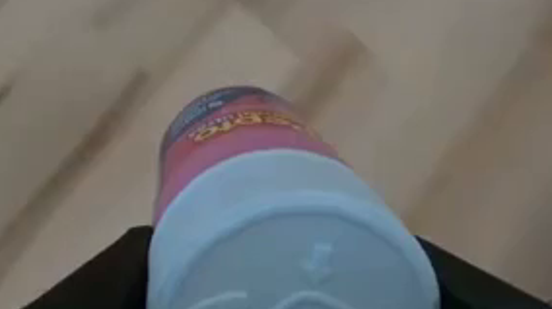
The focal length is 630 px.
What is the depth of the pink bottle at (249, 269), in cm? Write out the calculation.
Physical size ≈ 3.7 cm
Endpoints: (148, 266), (433, 276)
Size in pixels = √((433 - 148)² + (276 - 266)²) = 285 px
Depth = focal length · physical size / size in pixels = 630 · 3.7 / 285 = 8.2 cm
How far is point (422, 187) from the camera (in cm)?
31.4
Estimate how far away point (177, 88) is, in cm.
27.6
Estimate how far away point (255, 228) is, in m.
0.079
